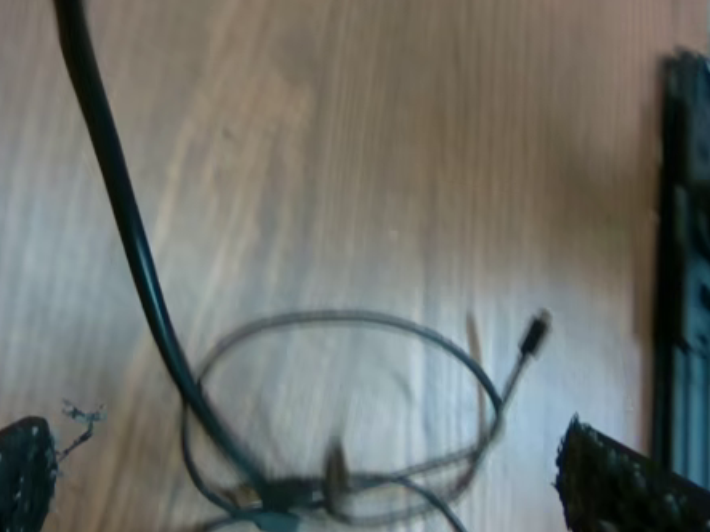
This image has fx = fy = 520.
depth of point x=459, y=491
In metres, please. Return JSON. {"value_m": 0.328}
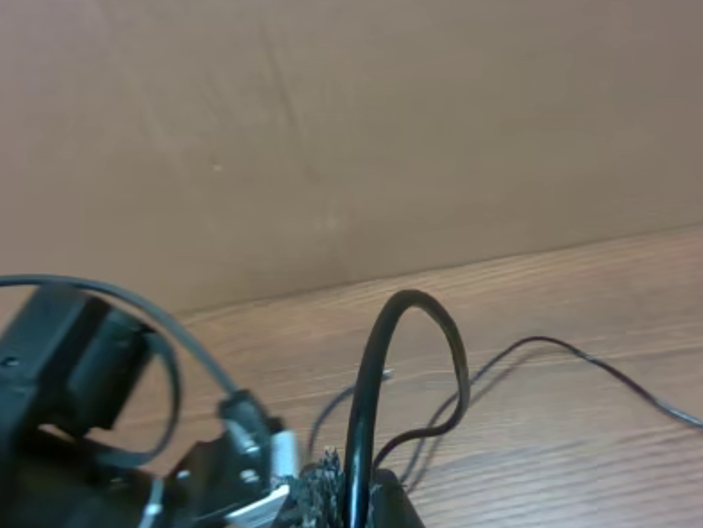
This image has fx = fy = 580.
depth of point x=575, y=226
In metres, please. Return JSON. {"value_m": 0.703}
